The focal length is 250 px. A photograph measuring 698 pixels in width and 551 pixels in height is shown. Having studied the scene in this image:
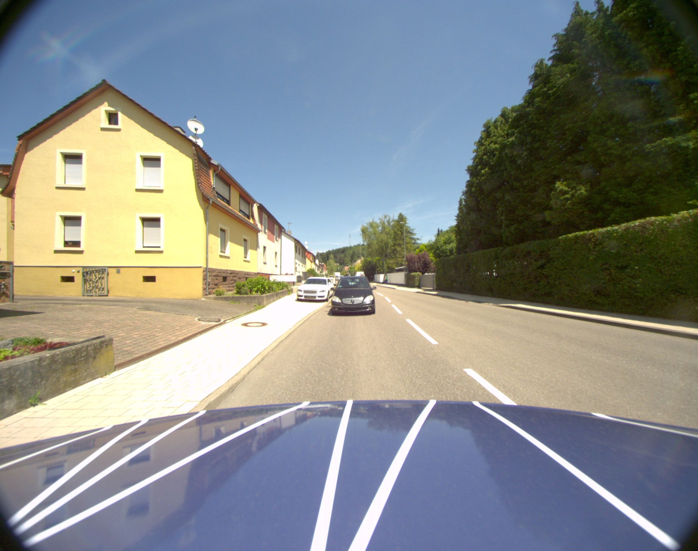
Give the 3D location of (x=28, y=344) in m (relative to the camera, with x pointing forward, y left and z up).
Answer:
(4.48, 5.88, -1.20)

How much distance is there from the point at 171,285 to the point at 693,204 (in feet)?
62.1

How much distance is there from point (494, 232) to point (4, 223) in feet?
92.8

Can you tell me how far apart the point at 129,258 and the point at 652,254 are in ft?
62.5

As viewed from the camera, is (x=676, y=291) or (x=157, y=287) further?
(x=157, y=287)

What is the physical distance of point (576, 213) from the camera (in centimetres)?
938

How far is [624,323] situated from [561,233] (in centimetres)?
503

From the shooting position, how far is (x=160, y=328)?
6.56 meters

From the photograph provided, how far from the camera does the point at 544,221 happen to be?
12.6 metres

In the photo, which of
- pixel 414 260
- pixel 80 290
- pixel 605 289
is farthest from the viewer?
pixel 414 260

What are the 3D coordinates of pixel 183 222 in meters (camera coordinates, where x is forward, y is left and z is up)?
(11.38, 7.76, 2.57)

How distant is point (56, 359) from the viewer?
319 cm

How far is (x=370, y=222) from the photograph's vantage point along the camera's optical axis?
5314 centimetres

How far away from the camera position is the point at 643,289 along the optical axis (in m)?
7.15

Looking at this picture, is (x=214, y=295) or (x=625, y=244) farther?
(x=214, y=295)

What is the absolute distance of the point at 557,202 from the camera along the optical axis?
9.65 m

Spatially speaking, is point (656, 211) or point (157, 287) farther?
point (157, 287)

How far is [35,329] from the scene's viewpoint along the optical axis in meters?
5.32

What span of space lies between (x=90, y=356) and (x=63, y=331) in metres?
3.43

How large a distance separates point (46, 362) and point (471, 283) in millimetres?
17741

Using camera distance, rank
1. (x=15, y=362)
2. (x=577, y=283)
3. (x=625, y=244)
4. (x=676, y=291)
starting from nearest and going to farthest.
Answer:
(x=15, y=362) < (x=676, y=291) < (x=625, y=244) < (x=577, y=283)

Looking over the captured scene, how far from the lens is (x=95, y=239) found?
11.1 metres

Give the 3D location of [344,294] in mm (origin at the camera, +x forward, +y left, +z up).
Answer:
(10018, 238, -672)
